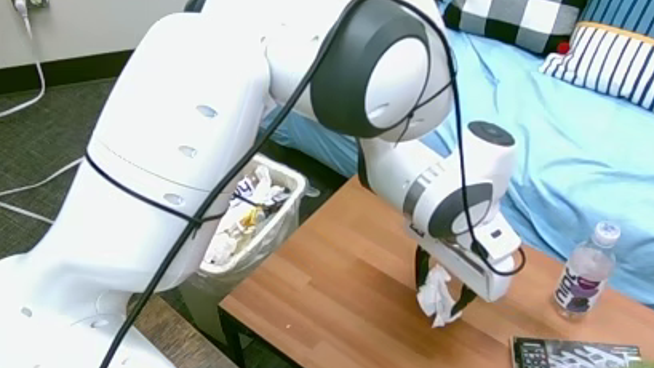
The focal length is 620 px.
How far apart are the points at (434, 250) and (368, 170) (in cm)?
22.0
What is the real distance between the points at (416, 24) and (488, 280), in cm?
56.1
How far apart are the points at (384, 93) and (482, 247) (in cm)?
50.8
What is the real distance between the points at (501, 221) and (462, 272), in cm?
10.1
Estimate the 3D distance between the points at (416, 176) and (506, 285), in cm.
24.1
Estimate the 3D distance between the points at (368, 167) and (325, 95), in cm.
41.7
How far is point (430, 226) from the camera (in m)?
0.800
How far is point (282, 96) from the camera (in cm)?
48.0
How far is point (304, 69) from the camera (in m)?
0.443
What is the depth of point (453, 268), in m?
0.968
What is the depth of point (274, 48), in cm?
45.8
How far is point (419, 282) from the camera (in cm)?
106.4
